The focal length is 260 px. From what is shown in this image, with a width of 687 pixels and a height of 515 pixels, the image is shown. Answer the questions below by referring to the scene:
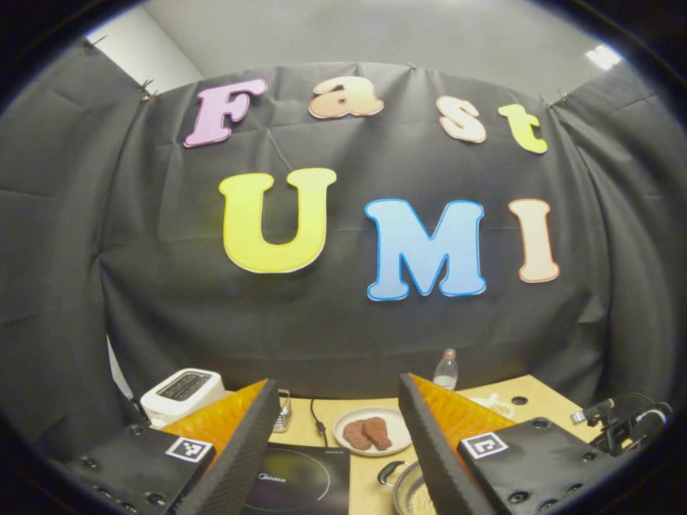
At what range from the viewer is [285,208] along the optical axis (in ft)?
2.348

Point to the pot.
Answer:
(412, 503)

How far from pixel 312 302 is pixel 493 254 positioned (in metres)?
0.555

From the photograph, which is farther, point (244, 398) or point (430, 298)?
point (430, 298)

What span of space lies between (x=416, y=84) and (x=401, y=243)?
724 mm

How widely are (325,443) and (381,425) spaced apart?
0.160 meters

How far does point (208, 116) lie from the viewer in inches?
29.76

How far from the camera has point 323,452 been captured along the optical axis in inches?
15.36

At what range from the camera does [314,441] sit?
47.5 cm

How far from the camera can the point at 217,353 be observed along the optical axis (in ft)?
2.294

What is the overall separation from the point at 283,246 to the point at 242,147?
419 mm

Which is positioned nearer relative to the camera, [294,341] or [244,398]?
[244,398]

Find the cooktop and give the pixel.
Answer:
[292, 491]

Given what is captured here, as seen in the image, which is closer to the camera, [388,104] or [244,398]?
[244,398]

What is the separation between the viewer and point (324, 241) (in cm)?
69.5

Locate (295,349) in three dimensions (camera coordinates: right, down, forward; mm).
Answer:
(-138, 305, 698)

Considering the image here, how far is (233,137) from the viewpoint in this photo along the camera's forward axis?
0.738 metres

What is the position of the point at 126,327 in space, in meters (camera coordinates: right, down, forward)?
(-0.815, 0.292, 0.685)

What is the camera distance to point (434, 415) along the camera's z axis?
3.59 inches
